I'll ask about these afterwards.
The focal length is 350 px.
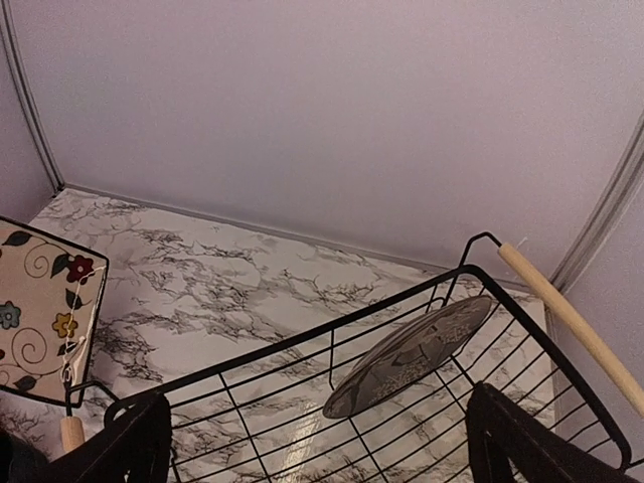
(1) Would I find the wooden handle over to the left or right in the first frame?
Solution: right
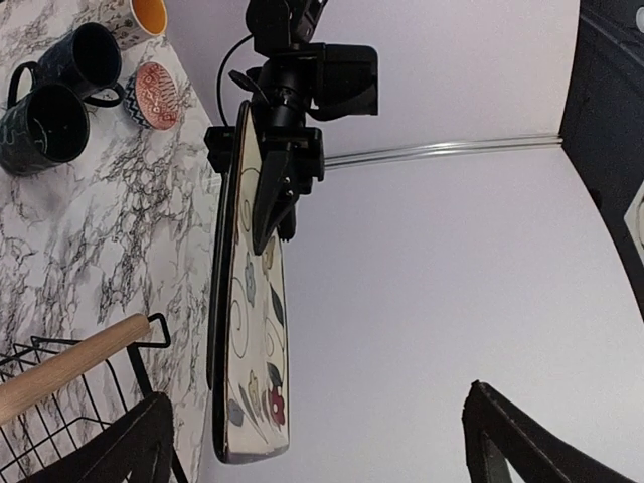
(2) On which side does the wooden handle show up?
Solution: left
